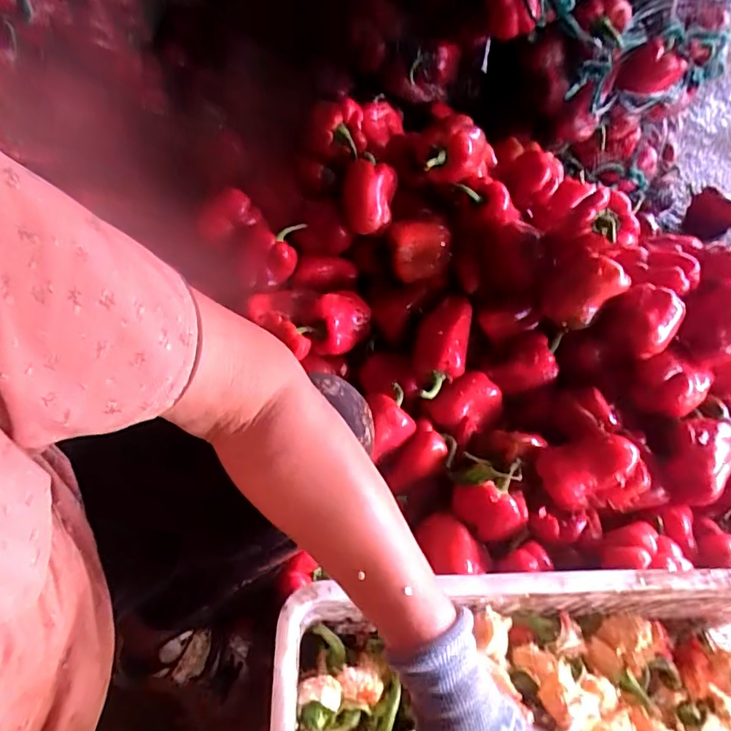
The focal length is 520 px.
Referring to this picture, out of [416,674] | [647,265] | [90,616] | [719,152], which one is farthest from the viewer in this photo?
[719,152]

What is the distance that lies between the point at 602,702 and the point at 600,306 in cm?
46.0

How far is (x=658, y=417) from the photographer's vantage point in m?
0.71

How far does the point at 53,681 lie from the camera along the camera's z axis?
32.1 centimetres

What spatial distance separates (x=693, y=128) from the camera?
1.64 meters

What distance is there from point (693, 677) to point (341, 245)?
2.348 feet

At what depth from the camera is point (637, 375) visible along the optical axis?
73.1 cm

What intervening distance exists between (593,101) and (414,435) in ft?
2.43

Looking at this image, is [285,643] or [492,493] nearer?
[285,643]

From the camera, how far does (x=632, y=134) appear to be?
102.4 centimetres

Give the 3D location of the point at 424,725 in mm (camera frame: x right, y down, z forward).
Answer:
(33, 202, 290)

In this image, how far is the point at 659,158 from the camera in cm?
110.4

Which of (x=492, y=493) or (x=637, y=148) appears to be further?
(x=637, y=148)

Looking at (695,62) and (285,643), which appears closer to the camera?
(285,643)

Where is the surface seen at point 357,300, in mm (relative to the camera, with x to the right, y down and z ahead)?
(-13, -99, 781)

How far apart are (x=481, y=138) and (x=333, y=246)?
0.29 meters

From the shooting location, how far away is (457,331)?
28.39 inches

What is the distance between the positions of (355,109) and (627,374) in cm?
55.2

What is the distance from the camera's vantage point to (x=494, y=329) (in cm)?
79.8

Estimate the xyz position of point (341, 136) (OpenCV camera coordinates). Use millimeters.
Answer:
(-38, -356, 798)

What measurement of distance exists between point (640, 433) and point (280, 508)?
0.61m

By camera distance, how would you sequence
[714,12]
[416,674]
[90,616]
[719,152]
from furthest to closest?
[719,152], [714,12], [90,616], [416,674]

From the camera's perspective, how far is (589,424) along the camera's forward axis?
724 millimetres
